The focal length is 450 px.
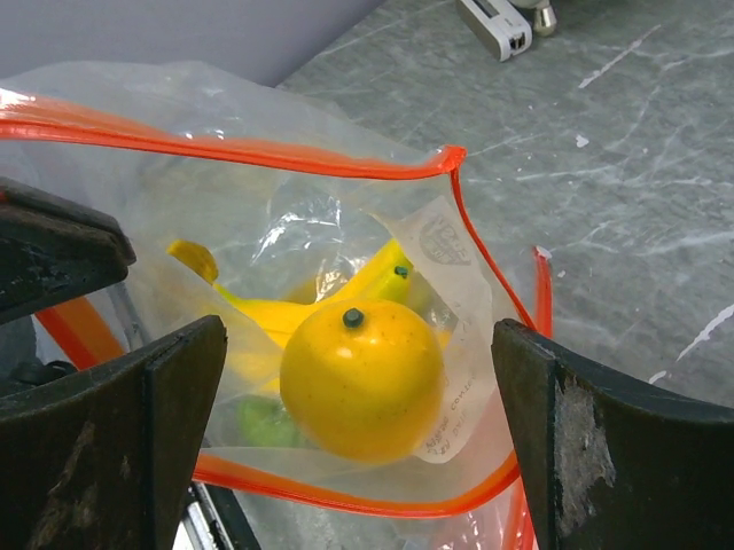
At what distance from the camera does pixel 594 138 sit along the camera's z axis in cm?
41.1

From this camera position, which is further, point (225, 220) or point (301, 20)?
point (301, 20)

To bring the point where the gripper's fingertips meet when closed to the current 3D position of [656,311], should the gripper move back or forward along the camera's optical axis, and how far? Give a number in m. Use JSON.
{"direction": "forward", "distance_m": 0.189}

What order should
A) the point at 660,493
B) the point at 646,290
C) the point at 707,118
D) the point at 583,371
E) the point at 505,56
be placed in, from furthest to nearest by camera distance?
1. the point at 505,56
2. the point at 707,118
3. the point at 646,290
4. the point at 583,371
5. the point at 660,493

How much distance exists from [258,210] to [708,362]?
1.358ft

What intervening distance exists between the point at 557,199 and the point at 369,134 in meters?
0.204

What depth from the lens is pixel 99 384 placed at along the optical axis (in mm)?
84

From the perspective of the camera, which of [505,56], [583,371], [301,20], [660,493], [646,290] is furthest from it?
[301,20]

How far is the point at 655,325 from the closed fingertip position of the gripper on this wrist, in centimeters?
28.3

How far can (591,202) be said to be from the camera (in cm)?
38.7

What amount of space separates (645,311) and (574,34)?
30.3cm

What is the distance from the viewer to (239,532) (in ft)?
1.164

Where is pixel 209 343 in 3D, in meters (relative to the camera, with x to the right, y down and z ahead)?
(-0.048, 0.021, 0.131)

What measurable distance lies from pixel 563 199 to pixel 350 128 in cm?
23.5

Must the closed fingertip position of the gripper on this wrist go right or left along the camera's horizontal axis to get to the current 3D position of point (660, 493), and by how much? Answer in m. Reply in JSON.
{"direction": "right", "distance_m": 0.046}

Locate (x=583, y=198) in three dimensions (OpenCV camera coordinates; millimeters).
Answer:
(181, -64, 391)

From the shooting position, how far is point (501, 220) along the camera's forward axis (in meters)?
0.402

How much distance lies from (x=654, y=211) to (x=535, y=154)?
113 mm

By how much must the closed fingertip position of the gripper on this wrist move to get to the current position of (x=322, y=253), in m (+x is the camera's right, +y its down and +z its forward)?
(-0.048, -0.034, 0.285)

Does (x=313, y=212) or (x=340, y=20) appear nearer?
(x=313, y=212)

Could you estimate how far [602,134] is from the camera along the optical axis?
1.347 ft

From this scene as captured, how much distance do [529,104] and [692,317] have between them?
0.244 metres

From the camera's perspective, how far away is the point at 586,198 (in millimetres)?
390

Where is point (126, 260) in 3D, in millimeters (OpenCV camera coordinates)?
(-64, -3, 116)

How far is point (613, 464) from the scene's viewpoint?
79 mm

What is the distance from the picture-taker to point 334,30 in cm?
58.7

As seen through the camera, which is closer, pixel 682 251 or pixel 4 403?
pixel 4 403
